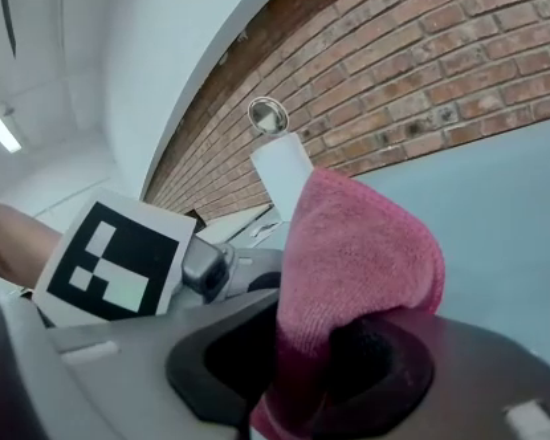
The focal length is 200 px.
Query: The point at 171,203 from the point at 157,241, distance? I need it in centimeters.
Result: The point at 171,203 and the point at 157,241 sit about 233.7 centimeters from each other.
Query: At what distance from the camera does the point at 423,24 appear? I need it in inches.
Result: The point at 423,24 appears at a camera distance of 10.0 inches.
